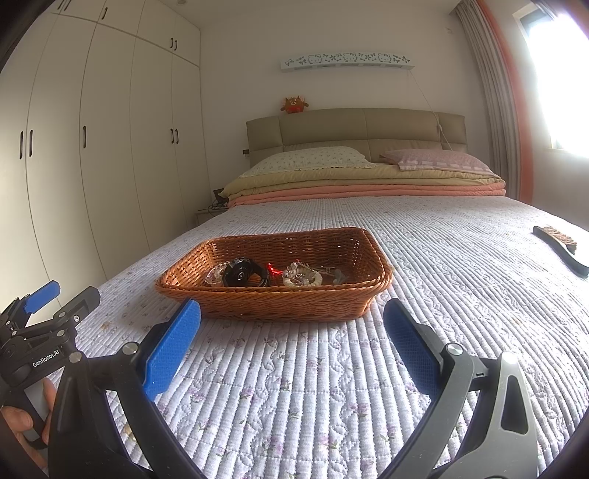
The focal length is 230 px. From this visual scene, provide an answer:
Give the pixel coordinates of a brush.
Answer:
[559,247]

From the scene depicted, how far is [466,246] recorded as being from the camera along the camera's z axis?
1.262ft

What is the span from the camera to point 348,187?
3.634 ft

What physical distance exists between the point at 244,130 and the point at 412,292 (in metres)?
1.94

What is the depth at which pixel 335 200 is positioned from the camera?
3.421ft

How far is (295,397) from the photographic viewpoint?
15.6 cm

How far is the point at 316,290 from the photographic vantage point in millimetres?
209

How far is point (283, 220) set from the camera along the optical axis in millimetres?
756

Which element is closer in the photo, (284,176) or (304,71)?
(284,176)

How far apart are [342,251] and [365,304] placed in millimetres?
146

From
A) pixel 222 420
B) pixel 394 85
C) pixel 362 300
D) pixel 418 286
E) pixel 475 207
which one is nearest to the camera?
pixel 222 420

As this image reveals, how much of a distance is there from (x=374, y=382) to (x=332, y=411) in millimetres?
46

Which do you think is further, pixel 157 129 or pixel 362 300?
pixel 157 129

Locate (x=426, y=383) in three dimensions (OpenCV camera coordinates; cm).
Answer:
(4.9, 5.3, 6.1)

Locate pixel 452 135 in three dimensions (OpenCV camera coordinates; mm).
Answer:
(1286, -849, 1365)

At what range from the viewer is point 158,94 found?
3.947ft

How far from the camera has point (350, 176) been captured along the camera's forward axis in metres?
1.10

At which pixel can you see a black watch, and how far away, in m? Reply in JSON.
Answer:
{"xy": [242, 275], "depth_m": 0.304}

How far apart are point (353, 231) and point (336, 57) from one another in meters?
1.85
